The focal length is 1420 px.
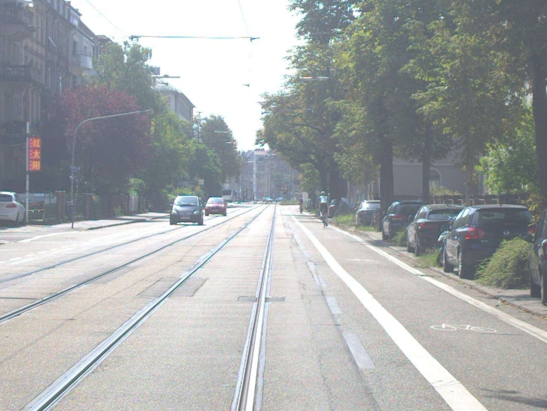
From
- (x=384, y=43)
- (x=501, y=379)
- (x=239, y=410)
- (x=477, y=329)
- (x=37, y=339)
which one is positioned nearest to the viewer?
(x=239, y=410)

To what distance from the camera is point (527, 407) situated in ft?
35.6

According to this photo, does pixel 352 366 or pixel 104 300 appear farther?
pixel 104 300

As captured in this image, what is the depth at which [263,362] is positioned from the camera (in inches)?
536

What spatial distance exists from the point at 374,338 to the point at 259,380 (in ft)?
12.1

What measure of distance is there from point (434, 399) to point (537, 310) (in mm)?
10385

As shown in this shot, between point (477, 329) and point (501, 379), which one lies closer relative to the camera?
point (501, 379)

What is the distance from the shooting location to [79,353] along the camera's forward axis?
536 inches

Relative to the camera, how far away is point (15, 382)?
11.5 metres

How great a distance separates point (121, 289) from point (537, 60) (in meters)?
11.0

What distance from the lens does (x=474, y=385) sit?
39.5 ft

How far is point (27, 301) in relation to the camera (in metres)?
19.9

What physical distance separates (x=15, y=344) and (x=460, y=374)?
4551 millimetres

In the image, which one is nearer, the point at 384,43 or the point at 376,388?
the point at 376,388

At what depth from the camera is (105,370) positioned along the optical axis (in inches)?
502

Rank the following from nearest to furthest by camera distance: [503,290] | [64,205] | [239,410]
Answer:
[239,410], [503,290], [64,205]

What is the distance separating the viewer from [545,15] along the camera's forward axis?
2453 cm

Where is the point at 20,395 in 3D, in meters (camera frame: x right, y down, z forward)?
(-1.92, 1.43, 10.76)

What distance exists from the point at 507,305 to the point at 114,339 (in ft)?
28.6

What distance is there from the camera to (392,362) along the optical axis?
43.5 feet

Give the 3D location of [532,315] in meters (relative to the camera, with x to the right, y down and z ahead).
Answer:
(3.66, 1.54, 20.17)

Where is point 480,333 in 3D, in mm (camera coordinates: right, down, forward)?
(2446, 1501, 16870)

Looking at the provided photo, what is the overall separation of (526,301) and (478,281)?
5375 mm
